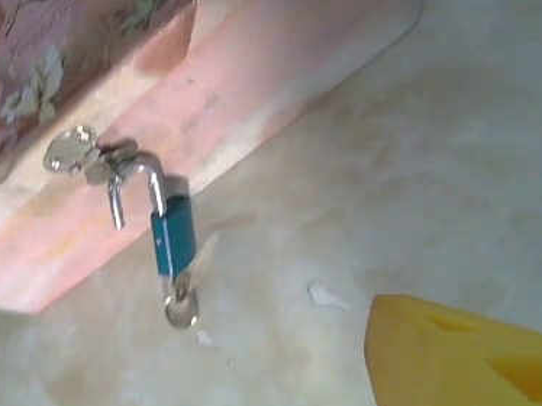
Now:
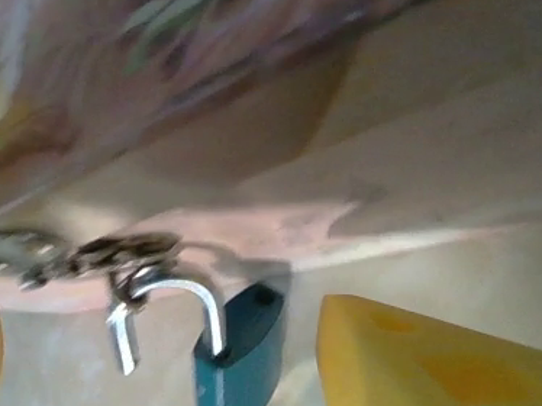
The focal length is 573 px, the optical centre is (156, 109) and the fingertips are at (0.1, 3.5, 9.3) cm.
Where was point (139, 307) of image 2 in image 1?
[123, 182]
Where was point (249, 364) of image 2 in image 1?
[182, 218]
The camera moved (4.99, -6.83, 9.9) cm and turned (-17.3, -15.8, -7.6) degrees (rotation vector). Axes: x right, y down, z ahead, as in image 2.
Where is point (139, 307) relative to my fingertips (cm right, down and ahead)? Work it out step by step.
In image 1: (123, 182)
Lens distortion: small
With the camera's turn undone = (123, 182) rotated by (17.3, 15.8, 7.6) degrees = (286, 12)
Disparity in y = 12 - 307 = -295 px
Pixels from centre = 12 - 109 = -97 px
Depth = (focal length * move down - pixels from centre * move ahead) / disparity = (573 * (-6.83) - (-97) * 9.9) / (-295) = (-3913.59 - (-960.3)) / (-295) = -2953.29 / (-295) = 10.0 cm
Right of the camera = (x - centre x) * depth / focal length = (139 - 156) * 10.0 / 573 = -0.3 cm
Down from the camera = (y - centre y) * depth / focal length = (307 - 109) * 10.0 / 573 = 3.5 cm
Offset = (right, down, depth) - fingertips = (-0.3, 3.5, 10.0) - (0.1, 3.5, 9.3) = (-0.4, 0.0, 0.7) cm
Is that point where the fingertips would close? maybe
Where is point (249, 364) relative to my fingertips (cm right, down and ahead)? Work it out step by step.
In image 1: (182, 218)
Lens distortion: small
With the camera's turn undone = (182, 218) rotated by (17.3, 15.8, 7.6) degrees = (342, 57)
Disparity in y = 57 - 364 = -307 px
Pixels from centre = 57 - 109 = -52 px
Depth = (focal length * move down - pixels from centre * move ahead) / disparity = (573 * (-6.83) - (-52) * 9.9) / (-307) = (-3913.59 - (-514.8)) / (-307) = -3398.79 / (-307) = 11.1 cm
Right of the camera = (x - centre x) * depth / focal length = (249 - 156) * 11.1 / 573 = 1.8 cm
Down from the camera = (y - centre y) * depth / focal length = (364 - 109) * 11.1 / 573 = 4.9 cm
Offset = (right, down, depth) - fingertips = (1.8, 4.9, 11.1) - (0.1, 3.5, 9.3) = (1.7, 1.4, 1.8) cm
Is that point where the fingertips would close? no
